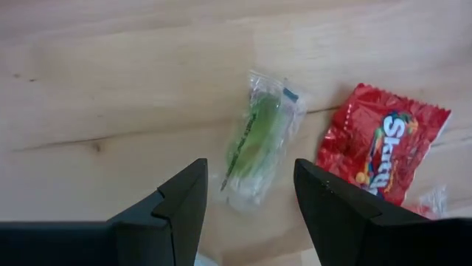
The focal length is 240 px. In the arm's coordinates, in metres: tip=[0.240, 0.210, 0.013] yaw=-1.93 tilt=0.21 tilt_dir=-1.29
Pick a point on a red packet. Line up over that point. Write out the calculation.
Red packet: pixel (380, 151)
Spot straight below the gripper: (249, 160)
Error right in the picture ≈ 0.069 m
Error up in the picture ≈ 0.004 m
Picture right, in the arm's axes = (cos(yaw), sin(yaw)) = (cos(-1.93), sin(-1.93)) = (-0.352, -0.936)
Picture up, in the arm's axes = (-sin(yaw), cos(yaw)) = (0.936, -0.352)
Move = error right × picture right + error up × picture up = 0.069 × (-0.352, -0.936) + 0.004 × (0.936, -0.352) = (-0.021, -0.066) m
New position = tip + move = (0.240, 0.210) + (-0.021, -0.066) = (0.219, 0.144) m
Distance to move = √((-0.021)² + (-0.066)²) = 0.069 m
Lined up before the move (within 0.02 m)? 0.069 ≥ 0.02, so no
